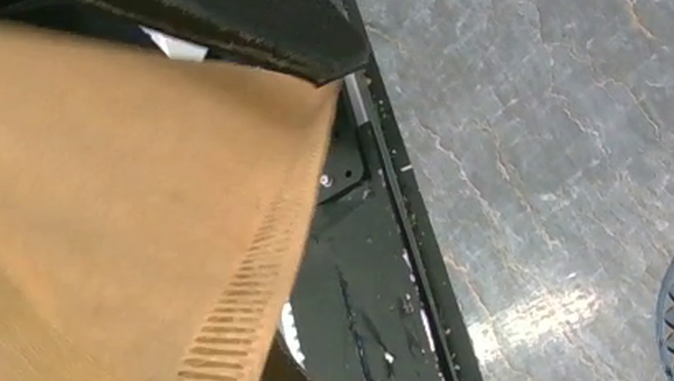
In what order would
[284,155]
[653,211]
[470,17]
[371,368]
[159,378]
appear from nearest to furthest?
1. [159,378]
2. [284,155]
3. [653,211]
4. [371,368]
5. [470,17]

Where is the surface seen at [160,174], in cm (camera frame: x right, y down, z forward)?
(-2.7, -0.2, 10.6)

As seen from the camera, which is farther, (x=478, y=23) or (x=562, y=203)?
(x=478, y=23)

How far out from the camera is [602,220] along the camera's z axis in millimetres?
474

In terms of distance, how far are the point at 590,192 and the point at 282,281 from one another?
41.5 cm

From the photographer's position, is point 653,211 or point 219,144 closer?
point 219,144

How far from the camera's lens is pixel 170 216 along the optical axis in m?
0.105

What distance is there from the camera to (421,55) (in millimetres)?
596

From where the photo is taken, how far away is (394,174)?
578mm

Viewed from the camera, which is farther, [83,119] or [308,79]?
[308,79]

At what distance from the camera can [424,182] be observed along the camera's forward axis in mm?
560

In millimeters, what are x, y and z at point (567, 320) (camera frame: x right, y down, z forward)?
(145, 83, 467)

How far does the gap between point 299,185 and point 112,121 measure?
0.031 meters

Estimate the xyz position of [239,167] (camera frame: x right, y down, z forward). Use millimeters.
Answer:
(-16, -4, 112)

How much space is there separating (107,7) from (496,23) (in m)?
0.484

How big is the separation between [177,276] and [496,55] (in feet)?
1.596

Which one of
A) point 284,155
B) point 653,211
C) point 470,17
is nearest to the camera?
point 284,155

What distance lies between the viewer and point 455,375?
1.647 ft

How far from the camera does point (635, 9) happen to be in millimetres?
501

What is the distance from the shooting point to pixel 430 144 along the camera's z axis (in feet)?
1.856

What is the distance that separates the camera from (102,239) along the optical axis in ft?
0.332

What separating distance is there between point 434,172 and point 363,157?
67 mm

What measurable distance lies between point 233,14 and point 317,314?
0.478m
